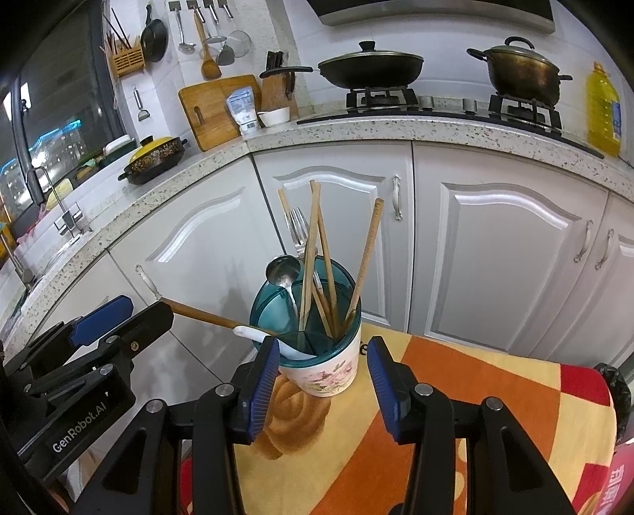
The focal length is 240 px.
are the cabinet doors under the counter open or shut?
shut
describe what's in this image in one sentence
A robot gripper faces a floral holder full of utensils on a colourful cloth, in a kitchen with white cabinets and pans on a gas stove.
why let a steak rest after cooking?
so it keeps its juices
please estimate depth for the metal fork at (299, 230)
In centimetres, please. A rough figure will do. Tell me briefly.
It's about 26 cm away.
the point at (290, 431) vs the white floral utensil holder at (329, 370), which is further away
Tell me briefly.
The farther one is the point at (290, 431).
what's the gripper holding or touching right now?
nothing that I can see
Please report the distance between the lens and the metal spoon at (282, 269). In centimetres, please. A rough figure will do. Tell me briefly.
Around 27 cm.
